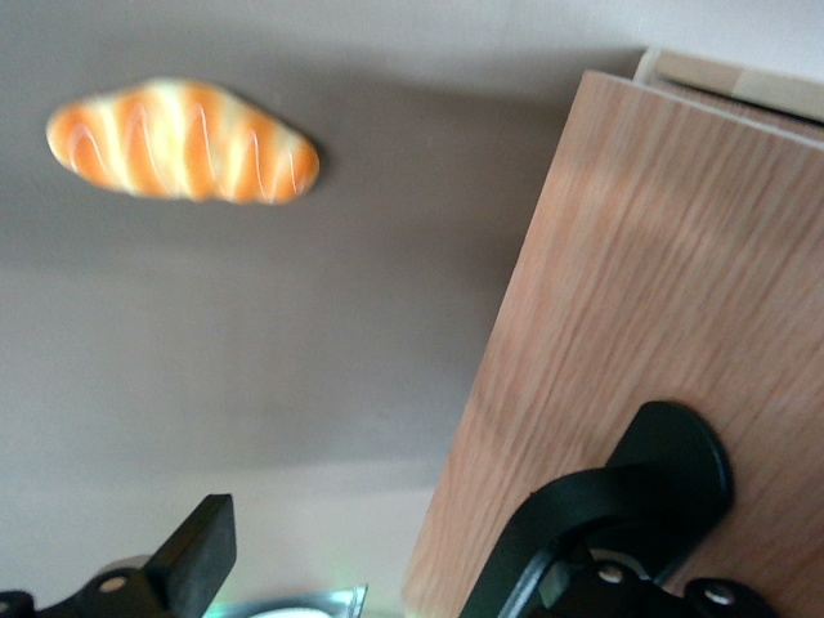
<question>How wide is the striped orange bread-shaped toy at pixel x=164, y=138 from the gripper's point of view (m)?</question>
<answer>About 0.061 m across.</answer>
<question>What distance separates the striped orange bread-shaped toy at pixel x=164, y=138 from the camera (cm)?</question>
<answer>The depth is 25.5 cm.</answer>
